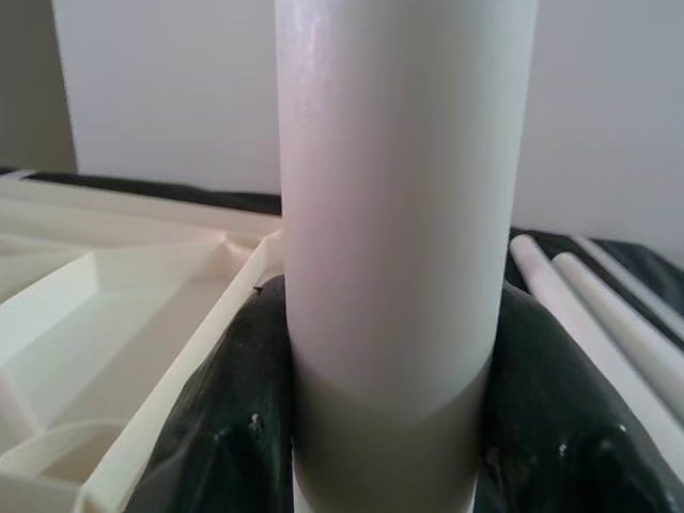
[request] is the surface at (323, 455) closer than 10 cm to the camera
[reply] yes
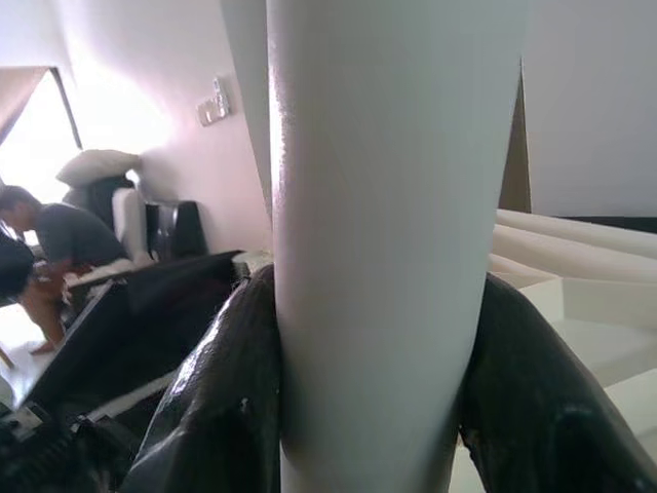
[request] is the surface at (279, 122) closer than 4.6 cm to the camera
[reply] no
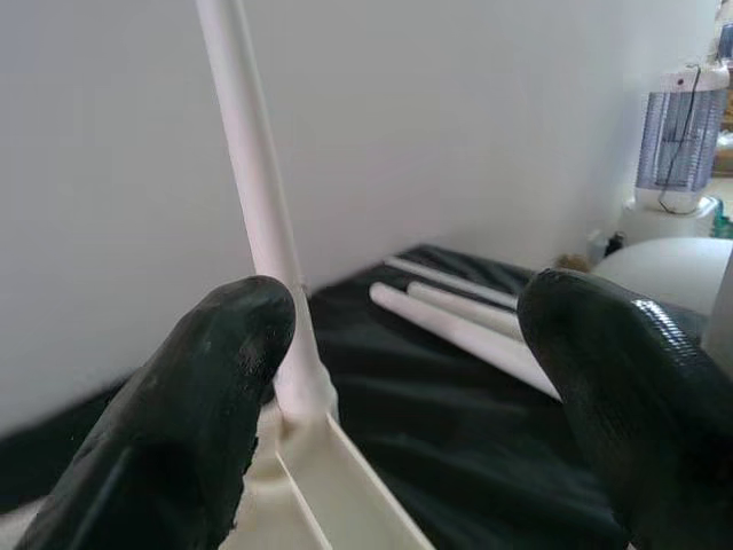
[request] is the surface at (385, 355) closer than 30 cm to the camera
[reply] no
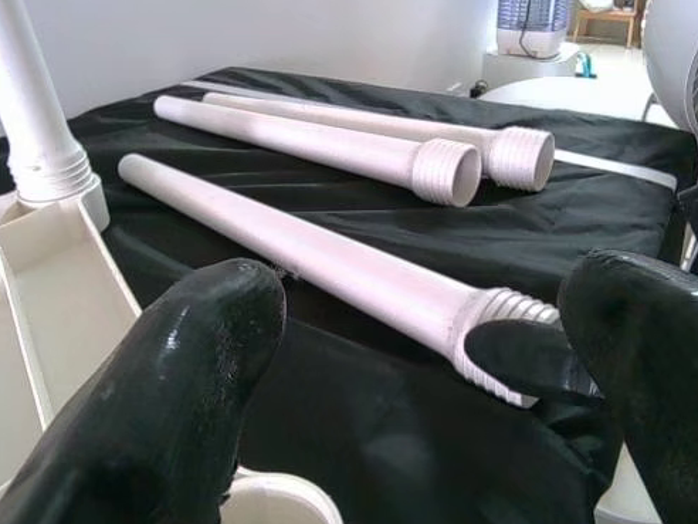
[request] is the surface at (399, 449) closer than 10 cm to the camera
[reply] no
